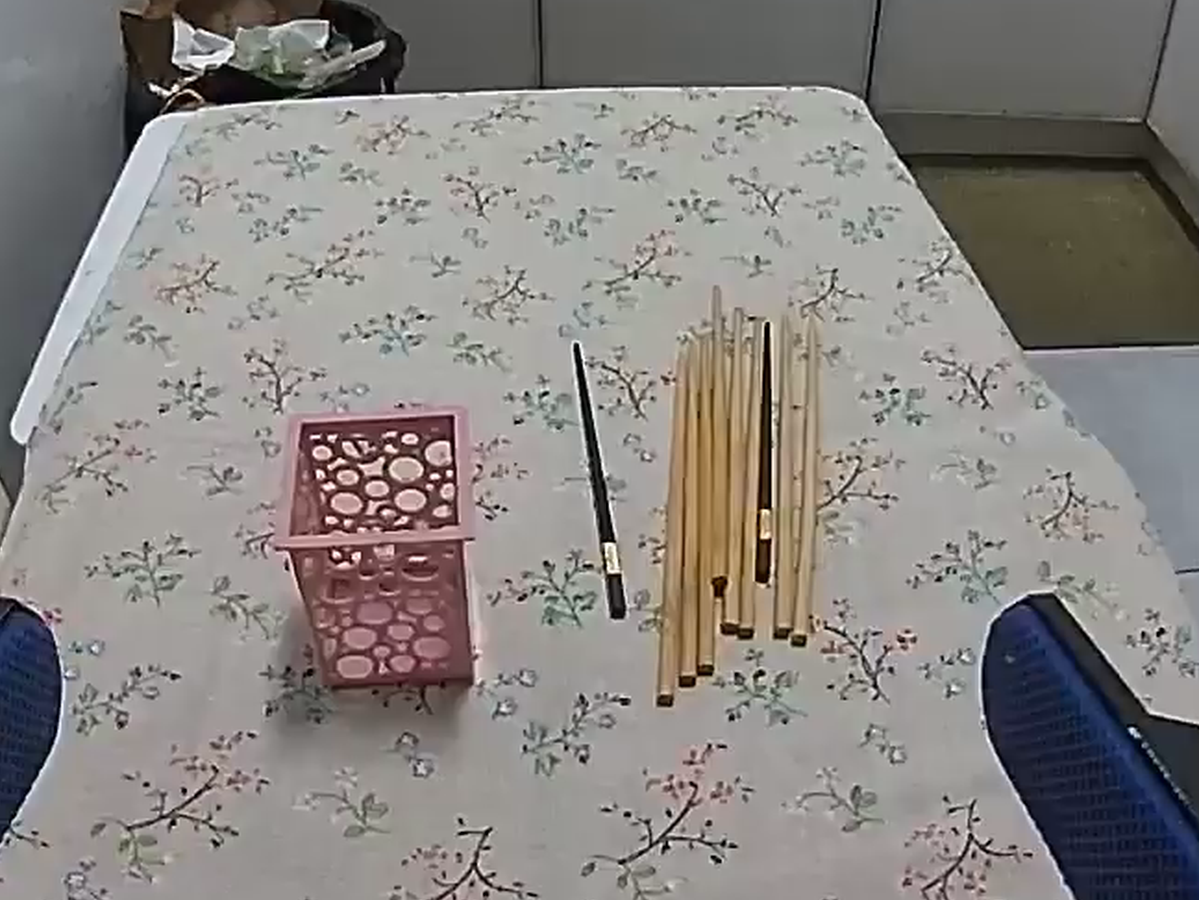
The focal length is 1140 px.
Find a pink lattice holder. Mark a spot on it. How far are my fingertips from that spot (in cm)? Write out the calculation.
Where the fingertips would meet: pixel (524, 593), depth ~ 13.1 cm
Pink lattice holder: pixel (409, 610), depth ~ 45.7 cm
Ahead = object depth - fingertip depth = 45.7 - 13.1 = 32.6 cm
Right of the fingertips ~ -4.8 cm
Down from the fingertips ~ 9.5 cm
Total distance = sqrt(ahead**2 + right**2 + down**2) = sqrt(32.6**2 + (-4.8)**2 + 9.5**2) = 34.3 cm
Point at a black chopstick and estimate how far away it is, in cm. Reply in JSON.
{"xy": [574, 343], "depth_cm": 67.7}
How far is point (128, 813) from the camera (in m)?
0.42
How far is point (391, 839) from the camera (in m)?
0.42
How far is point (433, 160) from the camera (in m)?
0.84
